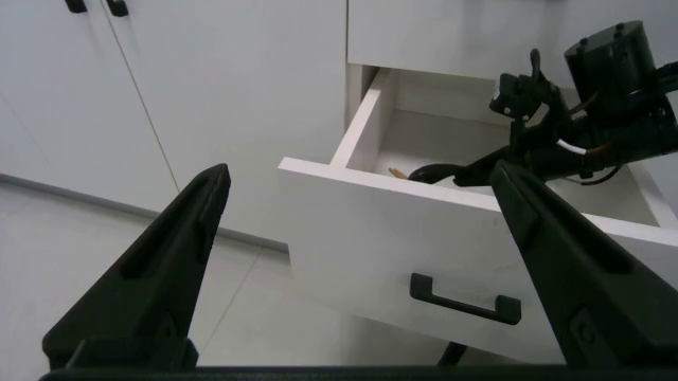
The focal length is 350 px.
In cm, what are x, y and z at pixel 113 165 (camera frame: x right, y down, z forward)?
(-48.1, -7.0, 74.1)

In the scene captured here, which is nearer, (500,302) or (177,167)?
(500,302)

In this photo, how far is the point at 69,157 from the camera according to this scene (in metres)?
0.767

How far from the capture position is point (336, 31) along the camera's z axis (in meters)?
0.448

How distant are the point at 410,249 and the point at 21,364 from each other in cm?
79.5

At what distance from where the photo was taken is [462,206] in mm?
281

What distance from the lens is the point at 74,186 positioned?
830 mm

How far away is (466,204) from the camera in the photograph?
0.279 meters

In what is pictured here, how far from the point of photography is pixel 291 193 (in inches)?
12.84

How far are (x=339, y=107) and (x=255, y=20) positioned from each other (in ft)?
0.532

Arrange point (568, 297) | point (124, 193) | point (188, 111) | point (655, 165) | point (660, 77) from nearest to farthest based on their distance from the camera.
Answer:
point (568, 297) → point (660, 77) → point (655, 165) → point (188, 111) → point (124, 193)

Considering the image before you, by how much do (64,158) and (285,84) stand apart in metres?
0.600

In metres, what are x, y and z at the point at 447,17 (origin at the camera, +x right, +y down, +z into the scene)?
(0.128, -0.213, 0.405)

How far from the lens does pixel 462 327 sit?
38.2 cm

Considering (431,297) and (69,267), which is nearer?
(431,297)

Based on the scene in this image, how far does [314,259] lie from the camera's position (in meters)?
0.381

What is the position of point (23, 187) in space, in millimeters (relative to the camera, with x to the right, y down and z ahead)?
(-870, -30, 957)

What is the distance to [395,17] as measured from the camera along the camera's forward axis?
1.375 feet

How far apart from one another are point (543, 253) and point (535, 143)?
29.8 cm

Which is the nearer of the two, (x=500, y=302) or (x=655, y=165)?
(x=500, y=302)

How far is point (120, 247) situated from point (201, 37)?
584 millimetres

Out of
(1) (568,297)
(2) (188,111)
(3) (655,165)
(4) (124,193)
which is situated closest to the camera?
(1) (568,297)

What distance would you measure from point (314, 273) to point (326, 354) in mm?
351
